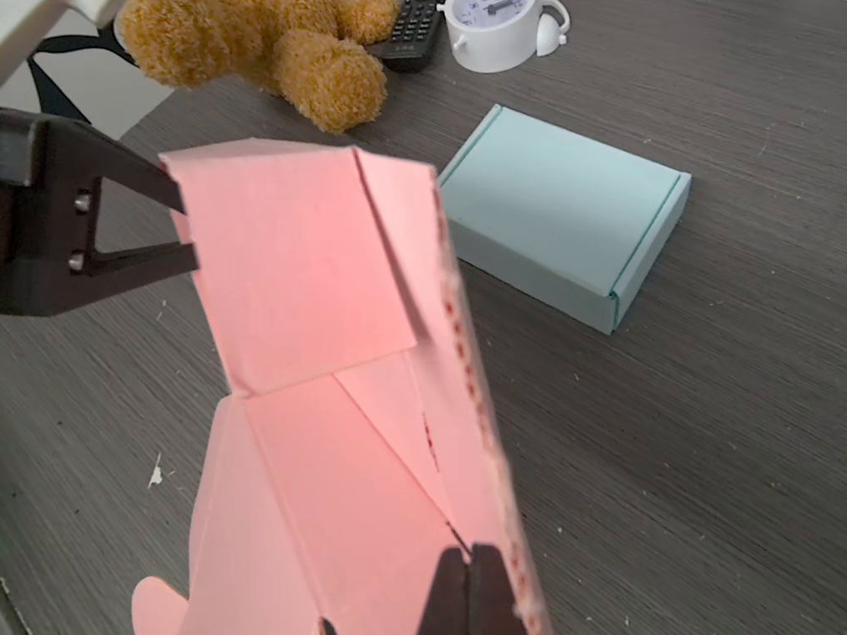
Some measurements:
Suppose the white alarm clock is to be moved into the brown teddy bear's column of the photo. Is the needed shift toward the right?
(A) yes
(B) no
B
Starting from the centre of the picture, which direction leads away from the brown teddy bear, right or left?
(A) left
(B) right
B
